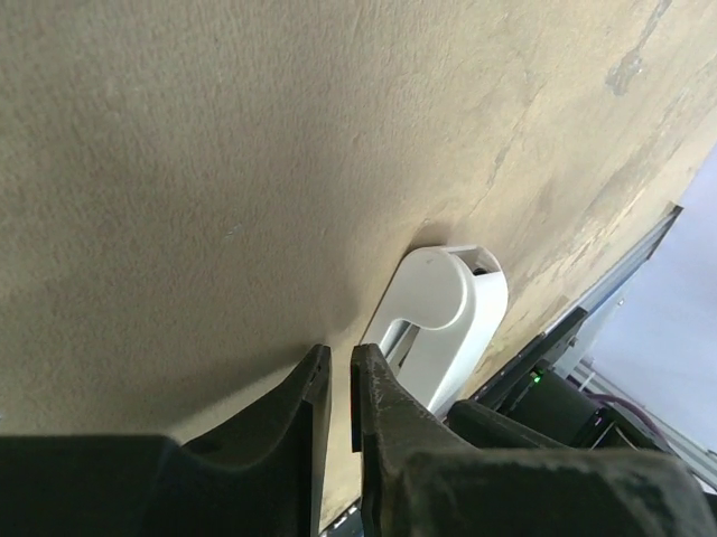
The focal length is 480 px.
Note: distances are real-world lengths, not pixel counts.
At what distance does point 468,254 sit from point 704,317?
1.853ft

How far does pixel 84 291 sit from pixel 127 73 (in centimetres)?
3.8

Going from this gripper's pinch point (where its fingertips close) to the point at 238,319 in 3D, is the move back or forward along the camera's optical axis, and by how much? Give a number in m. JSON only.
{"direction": "back", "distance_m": 0.032}

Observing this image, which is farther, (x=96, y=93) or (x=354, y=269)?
(x=354, y=269)

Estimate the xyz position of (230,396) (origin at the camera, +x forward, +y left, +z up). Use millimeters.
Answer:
(134, 36, -36)

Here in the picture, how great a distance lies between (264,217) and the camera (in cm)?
10.2

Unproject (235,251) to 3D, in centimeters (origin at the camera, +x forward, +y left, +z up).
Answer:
(10.2, 2.6, 0.4)

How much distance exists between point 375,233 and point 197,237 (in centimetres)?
5.6

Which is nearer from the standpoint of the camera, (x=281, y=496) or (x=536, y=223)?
(x=281, y=496)

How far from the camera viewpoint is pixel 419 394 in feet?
0.516

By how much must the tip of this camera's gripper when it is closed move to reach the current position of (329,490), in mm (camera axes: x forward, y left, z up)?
(106, 12, -92)

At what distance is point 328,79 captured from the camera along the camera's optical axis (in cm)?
9.2

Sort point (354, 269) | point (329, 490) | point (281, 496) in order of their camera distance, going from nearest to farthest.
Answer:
1. point (281, 496)
2. point (354, 269)
3. point (329, 490)

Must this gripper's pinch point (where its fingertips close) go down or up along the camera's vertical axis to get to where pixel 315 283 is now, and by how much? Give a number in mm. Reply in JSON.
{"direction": "up", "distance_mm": 22}

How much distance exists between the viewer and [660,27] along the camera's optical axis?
0.193m

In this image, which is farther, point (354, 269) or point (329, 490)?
point (329, 490)

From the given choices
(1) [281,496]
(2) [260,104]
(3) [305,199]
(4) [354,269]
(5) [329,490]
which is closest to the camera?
(1) [281,496]

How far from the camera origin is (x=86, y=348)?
9.0 cm

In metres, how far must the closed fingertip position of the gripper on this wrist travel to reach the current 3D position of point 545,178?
0.118

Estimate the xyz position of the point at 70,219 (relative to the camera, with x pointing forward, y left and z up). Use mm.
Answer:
(74, 44, 7)

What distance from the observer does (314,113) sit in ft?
0.310

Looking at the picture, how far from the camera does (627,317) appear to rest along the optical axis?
0.650 metres

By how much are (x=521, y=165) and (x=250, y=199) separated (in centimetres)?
11.8

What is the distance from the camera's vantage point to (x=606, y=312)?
59.8 centimetres

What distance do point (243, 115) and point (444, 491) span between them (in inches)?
2.83

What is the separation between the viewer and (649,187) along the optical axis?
37.1 centimetres

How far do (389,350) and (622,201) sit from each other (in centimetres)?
25.7
